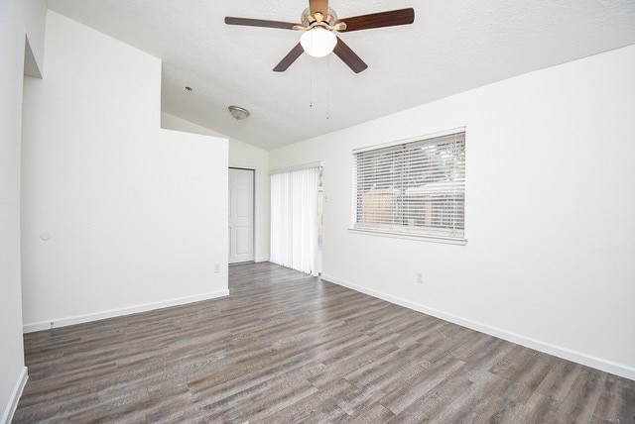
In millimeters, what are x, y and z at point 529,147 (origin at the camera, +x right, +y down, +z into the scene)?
(1977, -607, 2496)

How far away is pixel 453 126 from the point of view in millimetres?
3018

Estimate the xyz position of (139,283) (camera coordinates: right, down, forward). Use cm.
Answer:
(-218, 88, 327)

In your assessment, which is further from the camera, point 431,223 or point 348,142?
point 348,142

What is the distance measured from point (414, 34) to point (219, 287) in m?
3.79

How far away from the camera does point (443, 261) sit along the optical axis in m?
3.12

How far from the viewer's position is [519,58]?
7.68 ft

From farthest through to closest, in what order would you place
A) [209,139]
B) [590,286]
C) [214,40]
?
[209,139], [214,40], [590,286]

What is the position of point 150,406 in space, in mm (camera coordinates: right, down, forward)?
(-1073, 1251, 1717)

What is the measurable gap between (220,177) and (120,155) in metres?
1.17

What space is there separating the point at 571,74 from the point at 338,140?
284 cm

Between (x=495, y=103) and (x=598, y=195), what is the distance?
1.20 m

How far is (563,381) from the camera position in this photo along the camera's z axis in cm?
203

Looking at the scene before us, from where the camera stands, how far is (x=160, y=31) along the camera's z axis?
2.89 m

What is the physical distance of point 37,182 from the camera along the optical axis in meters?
2.74

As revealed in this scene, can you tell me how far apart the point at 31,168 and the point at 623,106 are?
532 cm

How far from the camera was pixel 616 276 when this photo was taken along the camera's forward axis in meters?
2.11

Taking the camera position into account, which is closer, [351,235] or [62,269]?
[62,269]

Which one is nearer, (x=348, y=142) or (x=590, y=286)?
(x=590, y=286)

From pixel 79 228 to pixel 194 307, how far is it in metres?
1.56

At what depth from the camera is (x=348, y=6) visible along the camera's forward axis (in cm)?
216

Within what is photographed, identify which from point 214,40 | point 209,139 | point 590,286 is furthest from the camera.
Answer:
point 209,139

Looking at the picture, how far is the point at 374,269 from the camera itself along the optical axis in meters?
3.92
